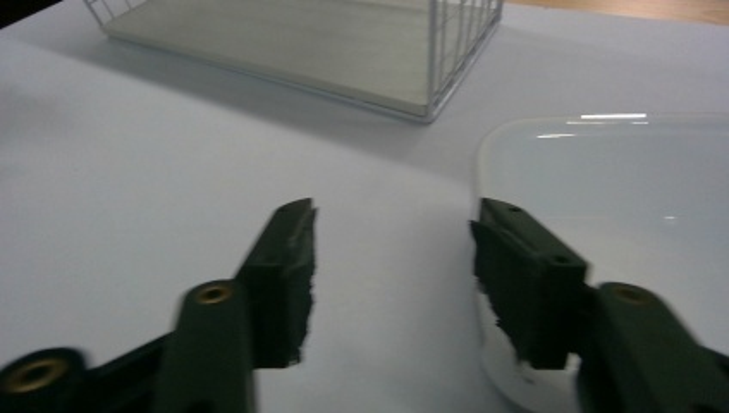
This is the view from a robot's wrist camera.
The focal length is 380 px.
the dish at pixel (x=621, y=181) range from camera ... 8.3 in
pixel (x=478, y=143) range from camera ... 9.9 in
pixel (x=447, y=331) range from camera ... 7.0 in
pixel (x=267, y=360) range from camera ... 2.9 in
pixel (x=458, y=233) range from camera ... 8.3 in
